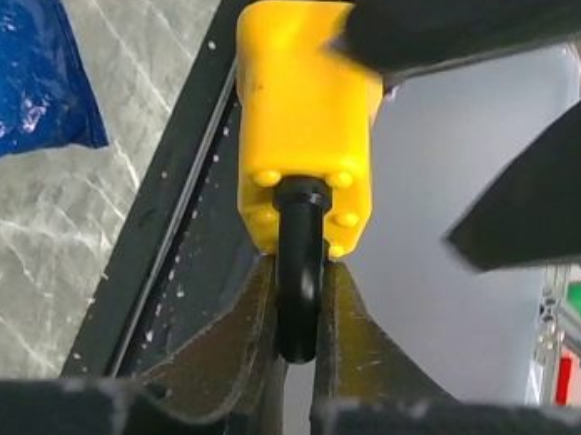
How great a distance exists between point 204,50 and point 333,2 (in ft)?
1.077

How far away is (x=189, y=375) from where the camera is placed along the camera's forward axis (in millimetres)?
83

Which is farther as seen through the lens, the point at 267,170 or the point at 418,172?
the point at 418,172

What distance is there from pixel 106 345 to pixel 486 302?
43.1 centimetres

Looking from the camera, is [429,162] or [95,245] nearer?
[95,245]

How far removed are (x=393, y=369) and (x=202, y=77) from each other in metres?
0.374

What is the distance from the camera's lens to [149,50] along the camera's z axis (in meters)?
0.404

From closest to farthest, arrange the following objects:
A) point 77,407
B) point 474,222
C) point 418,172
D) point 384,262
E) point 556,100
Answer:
point 77,407, point 474,222, point 384,262, point 418,172, point 556,100

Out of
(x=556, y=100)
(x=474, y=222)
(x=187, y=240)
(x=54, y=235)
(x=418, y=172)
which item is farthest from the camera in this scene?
(x=556, y=100)

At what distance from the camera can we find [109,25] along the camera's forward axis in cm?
38.5

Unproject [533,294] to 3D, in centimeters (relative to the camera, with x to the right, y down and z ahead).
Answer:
(28.9, 9.1, 76.1)

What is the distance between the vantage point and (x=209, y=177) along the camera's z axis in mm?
431

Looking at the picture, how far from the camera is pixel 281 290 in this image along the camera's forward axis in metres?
0.114

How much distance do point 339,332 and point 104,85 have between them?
0.318 meters

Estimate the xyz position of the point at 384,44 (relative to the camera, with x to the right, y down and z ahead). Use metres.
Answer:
(0.015, -0.027, 0.099)

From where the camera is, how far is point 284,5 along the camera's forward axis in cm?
11.9

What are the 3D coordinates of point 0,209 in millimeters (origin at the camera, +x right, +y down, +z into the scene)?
(-145, -4, 338)

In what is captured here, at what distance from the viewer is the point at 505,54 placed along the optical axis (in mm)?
95

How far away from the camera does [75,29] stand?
37.0 cm

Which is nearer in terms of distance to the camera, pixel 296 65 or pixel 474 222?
pixel 296 65

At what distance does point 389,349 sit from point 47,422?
64mm

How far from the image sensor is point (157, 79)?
1.335 feet

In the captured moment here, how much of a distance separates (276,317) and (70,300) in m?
0.280
